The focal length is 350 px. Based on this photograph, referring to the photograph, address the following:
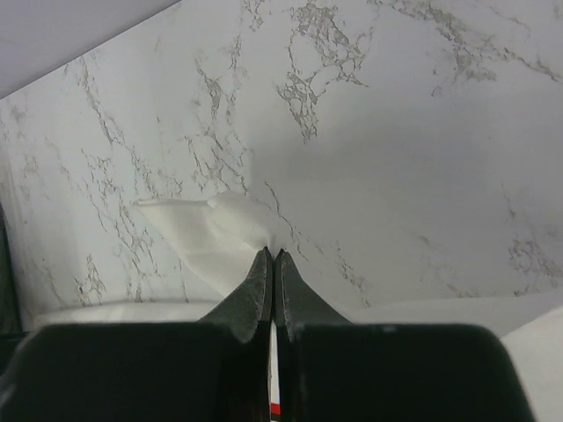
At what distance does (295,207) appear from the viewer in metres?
0.262

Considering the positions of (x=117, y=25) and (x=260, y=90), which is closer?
(x=260, y=90)

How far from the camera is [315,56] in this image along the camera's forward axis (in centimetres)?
24.0

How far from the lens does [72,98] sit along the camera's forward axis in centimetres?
38.6

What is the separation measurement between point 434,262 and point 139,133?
0.287 m

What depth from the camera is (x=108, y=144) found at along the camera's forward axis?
1.192ft

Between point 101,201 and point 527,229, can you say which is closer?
point 527,229

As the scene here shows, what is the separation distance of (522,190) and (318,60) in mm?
151

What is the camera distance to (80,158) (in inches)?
15.43

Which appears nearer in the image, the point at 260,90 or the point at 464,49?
the point at 464,49

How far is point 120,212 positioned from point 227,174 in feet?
0.501

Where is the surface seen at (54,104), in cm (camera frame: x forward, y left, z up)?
(40.6, 26.9, 12.8)

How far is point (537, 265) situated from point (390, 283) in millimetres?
84

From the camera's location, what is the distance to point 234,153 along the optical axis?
11.18 inches

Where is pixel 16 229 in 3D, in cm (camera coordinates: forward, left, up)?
(49.3, 38.2, -2.5)

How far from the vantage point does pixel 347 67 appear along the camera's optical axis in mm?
229

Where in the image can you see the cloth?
(215,230)

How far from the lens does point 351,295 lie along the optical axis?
0.248m
